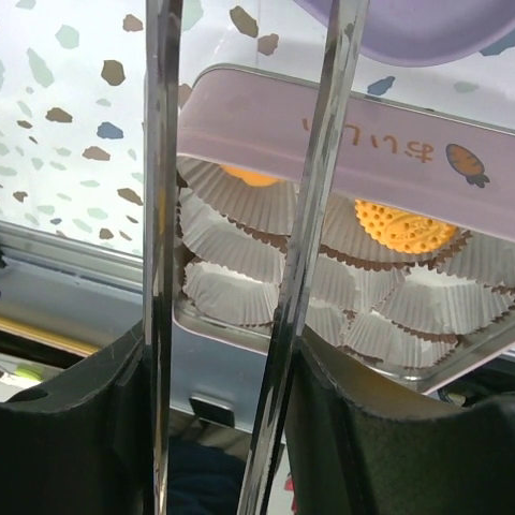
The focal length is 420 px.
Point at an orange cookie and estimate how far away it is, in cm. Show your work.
Location: (407, 233)
Edges: (358, 219), (445, 243)
Size in the image = sqrt((445 - 358)^2 + (243 - 219)^2) = 90 px
True size: about 4.1 cm
Distance from the camera = focal length * true size / size in the image = 420 * 4.1 / 90 = 19.1 cm
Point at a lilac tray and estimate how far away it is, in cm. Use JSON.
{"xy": [407, 32], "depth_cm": 14.8}
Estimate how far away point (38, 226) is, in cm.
37.4
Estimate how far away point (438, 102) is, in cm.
17.1
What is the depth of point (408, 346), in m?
0.296
